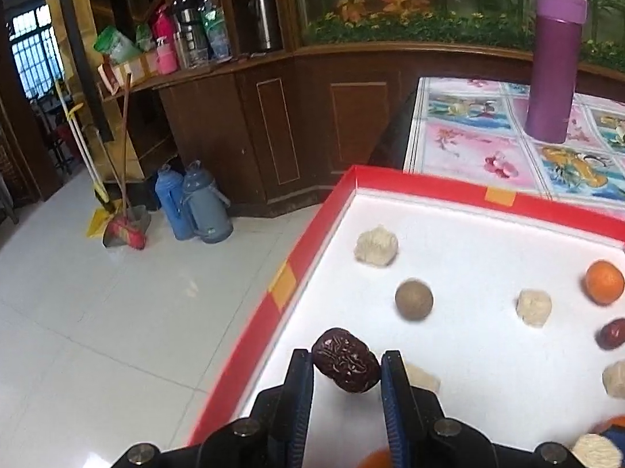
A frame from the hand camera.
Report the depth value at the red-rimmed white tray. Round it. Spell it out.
twenty-seven centimetres
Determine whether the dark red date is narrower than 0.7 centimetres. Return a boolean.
false
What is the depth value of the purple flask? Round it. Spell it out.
thirty-three centimetres
